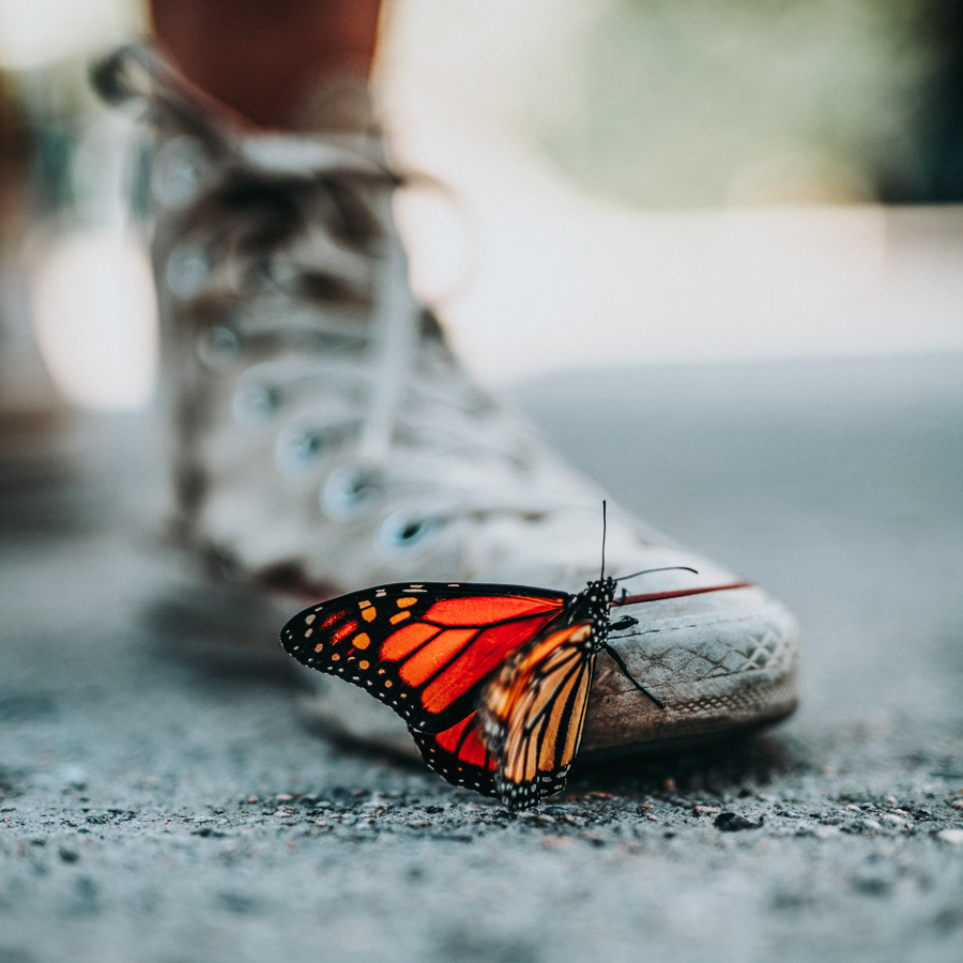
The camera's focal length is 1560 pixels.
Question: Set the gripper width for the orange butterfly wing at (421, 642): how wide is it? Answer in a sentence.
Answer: To grasp the orange butterfly wing at (421, 642), the gripper must open about 0.025 meters.

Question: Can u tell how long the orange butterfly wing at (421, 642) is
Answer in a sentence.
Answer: From one end to the other, the orange butterfly wing at (421, 642) is roughly 0.046 meters.

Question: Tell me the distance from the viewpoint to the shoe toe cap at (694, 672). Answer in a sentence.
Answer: Seen from the camera, the shoe toe cap at (694, 672) lies at a depth of 0.268 meters.

